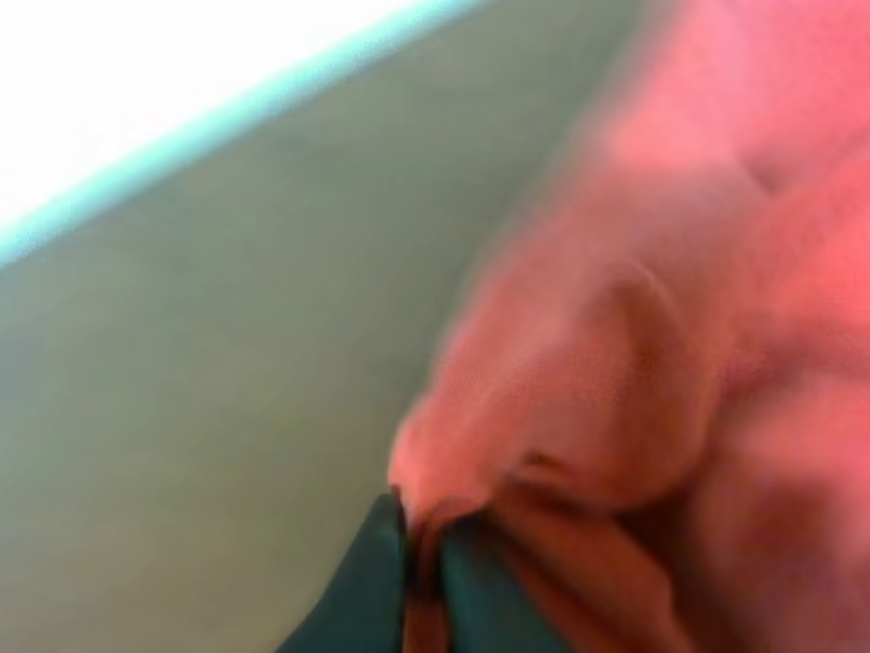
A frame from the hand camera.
The lateral correction needed for the cloth at pixel (x=705, y=416) is to the right.
The cloth at pixel (x=705, y=416) lies ahead of the gripper tips, along the gripper axis, by 7.4 cm.
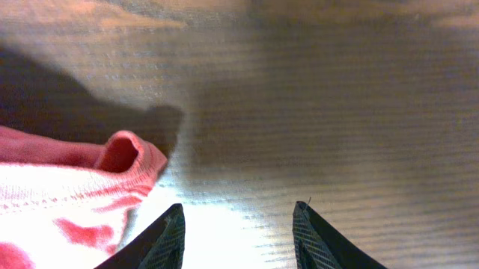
The lateral correction needed for the cloth at pixel (x=73, y=184) is to the left.
The cloth at pixel (x=73, y=184) lies ahead of the gripper tips, along the gripper axis, by 1.4 cm.
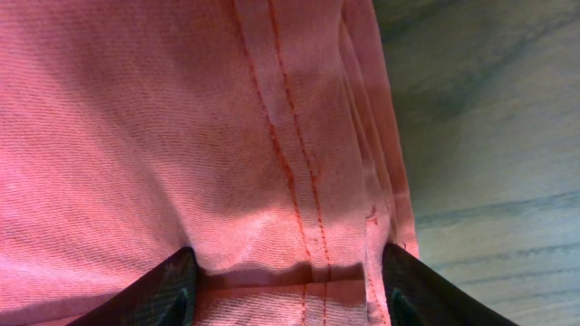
The lateral correction needed for the cloth at pixel (x=198, y=125) is to the left.
